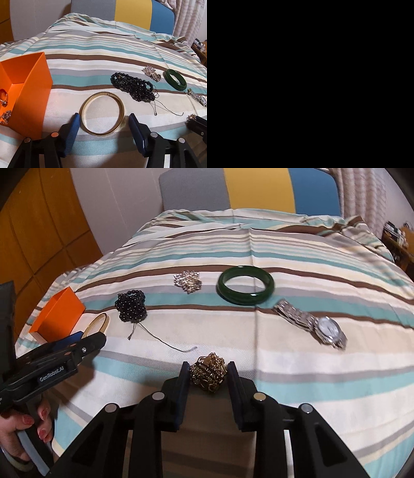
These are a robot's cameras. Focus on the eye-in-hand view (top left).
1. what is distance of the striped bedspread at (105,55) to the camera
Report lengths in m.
0.225 m
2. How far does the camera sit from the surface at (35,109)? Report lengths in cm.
8.5 cm
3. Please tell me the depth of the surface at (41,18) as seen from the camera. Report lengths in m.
0.845 m
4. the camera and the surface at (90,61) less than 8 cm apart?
no
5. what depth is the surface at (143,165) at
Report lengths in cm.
7.7 cm
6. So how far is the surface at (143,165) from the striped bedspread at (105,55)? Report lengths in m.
0.218 m
